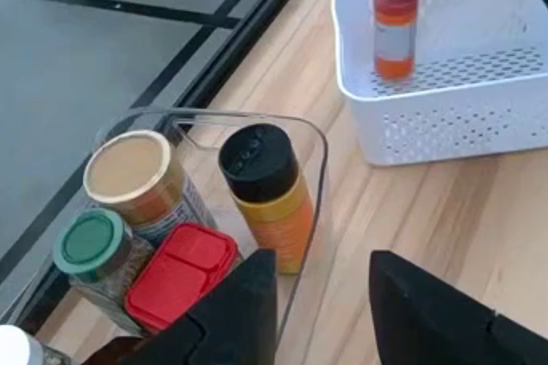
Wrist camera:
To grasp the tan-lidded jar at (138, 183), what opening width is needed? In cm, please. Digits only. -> 4.7
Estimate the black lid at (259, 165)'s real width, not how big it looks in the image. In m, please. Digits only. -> 0.041
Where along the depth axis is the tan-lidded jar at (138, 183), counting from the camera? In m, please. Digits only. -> 0.309
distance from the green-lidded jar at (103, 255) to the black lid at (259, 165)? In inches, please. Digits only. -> 4.0
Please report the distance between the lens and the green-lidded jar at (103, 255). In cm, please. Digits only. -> 28.8
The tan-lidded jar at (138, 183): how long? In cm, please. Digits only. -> 7.1
